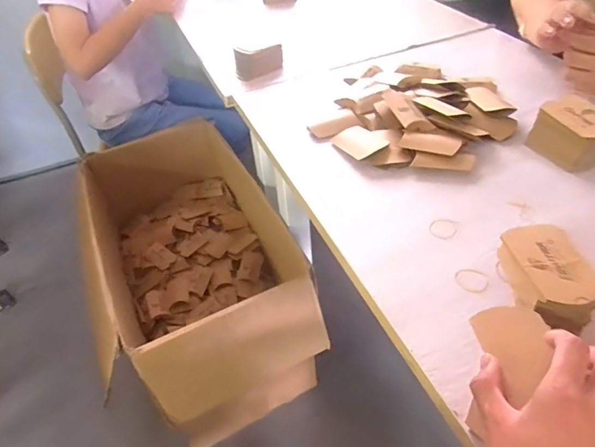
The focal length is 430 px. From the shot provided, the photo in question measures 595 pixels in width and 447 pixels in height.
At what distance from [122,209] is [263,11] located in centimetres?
69.1

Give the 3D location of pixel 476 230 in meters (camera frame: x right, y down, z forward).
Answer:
(0.215, 0.009, 0.518)

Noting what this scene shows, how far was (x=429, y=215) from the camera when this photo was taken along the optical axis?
540 mm

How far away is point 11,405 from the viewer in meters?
1.206

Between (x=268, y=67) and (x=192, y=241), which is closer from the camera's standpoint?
(x=268, y=67)

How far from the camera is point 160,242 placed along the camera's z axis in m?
1.242

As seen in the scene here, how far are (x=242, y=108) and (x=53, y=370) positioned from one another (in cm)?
101.4

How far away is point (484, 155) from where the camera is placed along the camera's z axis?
1.995ft

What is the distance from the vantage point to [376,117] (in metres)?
0.670

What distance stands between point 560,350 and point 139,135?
1.214m

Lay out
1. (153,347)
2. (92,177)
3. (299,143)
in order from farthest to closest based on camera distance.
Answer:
(92,177) → (153,347) → (299,143)

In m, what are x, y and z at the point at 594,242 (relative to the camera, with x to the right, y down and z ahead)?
(0.336, 0.022, 0.489)

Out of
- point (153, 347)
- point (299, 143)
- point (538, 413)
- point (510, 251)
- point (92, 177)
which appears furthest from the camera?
point (92, 177)

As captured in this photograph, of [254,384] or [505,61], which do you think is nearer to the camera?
[505,61]

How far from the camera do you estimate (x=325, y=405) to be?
112.3 centimetres

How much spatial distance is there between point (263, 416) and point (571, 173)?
89.9cm

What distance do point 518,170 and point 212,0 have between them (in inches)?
37.44

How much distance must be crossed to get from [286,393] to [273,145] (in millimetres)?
739

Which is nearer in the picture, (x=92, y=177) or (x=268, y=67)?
(x=268, y=67)

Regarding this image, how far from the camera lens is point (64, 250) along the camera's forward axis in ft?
5.042

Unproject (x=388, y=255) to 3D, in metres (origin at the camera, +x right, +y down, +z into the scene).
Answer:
(0.107, 0.038, 0.507)

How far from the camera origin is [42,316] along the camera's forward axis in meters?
1.438

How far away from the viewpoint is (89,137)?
1320 mm
